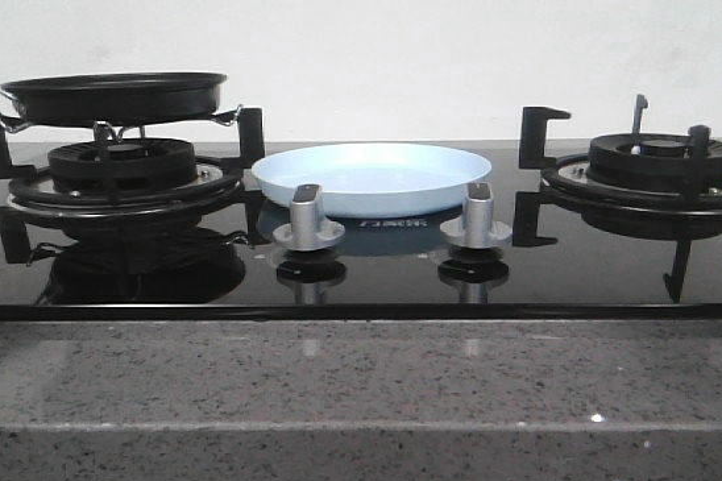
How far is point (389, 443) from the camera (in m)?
0.24
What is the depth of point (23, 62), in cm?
76.5
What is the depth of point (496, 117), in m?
0.77
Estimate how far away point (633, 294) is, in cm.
85.7
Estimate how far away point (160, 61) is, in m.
0.76
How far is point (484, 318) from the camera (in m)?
0.31
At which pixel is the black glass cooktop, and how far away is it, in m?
(384, 269), 0.852 m
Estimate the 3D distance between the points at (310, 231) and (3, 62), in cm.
63.7
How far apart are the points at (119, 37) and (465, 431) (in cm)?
71.5
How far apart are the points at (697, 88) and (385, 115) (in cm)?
36.7
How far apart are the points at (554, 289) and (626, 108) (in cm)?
23.4
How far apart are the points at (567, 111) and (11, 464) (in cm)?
70.3
